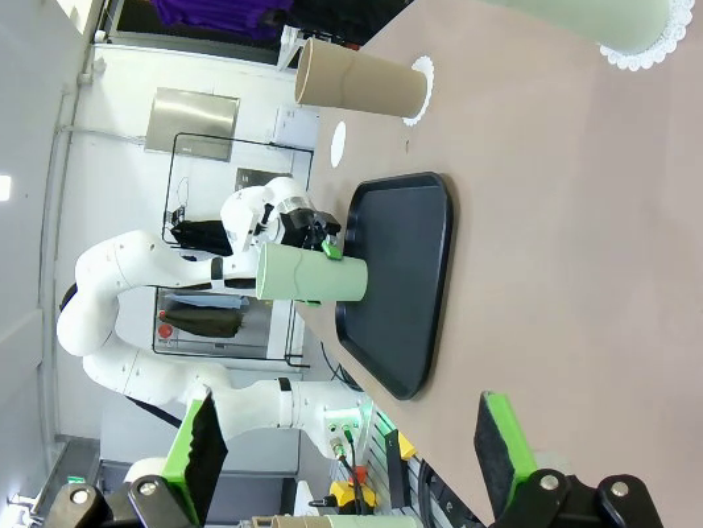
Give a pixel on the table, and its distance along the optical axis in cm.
x=600, y=276, 29.2 centimeters
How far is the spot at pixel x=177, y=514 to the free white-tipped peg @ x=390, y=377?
Can't see any free white-tipped peg.
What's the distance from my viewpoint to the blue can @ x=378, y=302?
Blue can not visible.
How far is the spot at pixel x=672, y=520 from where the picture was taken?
20.0 centimeters.
